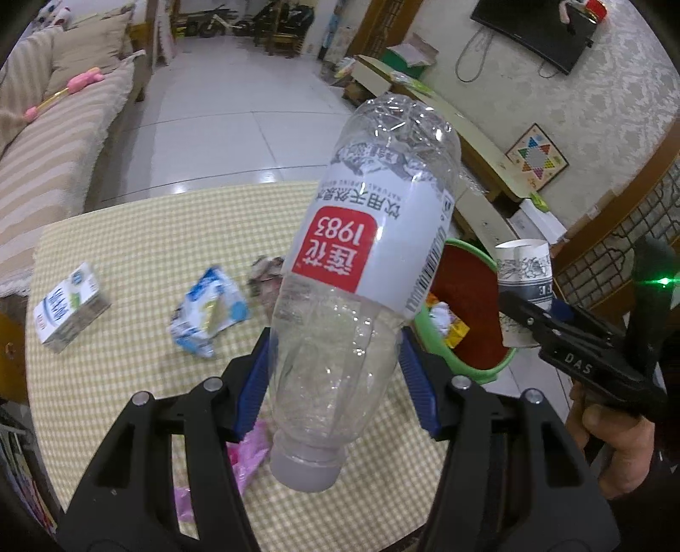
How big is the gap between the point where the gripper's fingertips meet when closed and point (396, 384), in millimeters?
199

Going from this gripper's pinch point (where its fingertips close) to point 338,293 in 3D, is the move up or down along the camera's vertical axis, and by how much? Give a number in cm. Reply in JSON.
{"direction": "up", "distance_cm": 2.5}

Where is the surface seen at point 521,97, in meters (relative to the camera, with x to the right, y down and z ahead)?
(1.057, -0.989, 0.998)

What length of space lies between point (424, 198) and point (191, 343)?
23.4 centimetres

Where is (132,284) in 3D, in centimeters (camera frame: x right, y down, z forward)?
(-24.6, 2.1, 23.9)

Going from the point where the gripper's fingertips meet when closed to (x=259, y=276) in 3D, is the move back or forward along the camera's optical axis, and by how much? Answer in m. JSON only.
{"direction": "forward", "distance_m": 0.138}

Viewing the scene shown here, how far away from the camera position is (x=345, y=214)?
9.6cm

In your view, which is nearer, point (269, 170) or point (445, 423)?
point (445, 423)

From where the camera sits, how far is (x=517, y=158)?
45.73 inches

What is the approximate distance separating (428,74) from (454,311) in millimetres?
1831

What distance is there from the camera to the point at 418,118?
99 millimetres

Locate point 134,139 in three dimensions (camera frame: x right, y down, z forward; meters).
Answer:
(-1.068, -0.665, 0.926)

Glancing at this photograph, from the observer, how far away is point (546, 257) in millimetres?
164

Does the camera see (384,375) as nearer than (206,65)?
Yes

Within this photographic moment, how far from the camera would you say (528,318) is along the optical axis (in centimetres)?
14.6

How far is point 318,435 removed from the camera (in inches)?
3.91

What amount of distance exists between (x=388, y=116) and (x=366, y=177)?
0.034 metres

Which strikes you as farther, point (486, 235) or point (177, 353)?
point (486, 235)

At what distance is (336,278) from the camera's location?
9.5 centimetres

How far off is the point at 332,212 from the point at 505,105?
170.7cm

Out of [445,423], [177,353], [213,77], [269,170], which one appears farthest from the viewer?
[213,77]

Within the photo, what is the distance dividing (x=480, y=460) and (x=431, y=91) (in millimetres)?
1935

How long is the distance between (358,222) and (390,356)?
2.30 inches

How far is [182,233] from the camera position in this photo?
0.976ft

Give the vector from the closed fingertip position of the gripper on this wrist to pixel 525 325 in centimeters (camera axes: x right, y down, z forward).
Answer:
(13.1, 0.7, 1.7)

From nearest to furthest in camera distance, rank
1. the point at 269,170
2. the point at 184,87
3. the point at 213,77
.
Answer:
1. the point at 269,170
2. the point at 184,87
3. the point at 213,77

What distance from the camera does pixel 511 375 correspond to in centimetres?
91.3
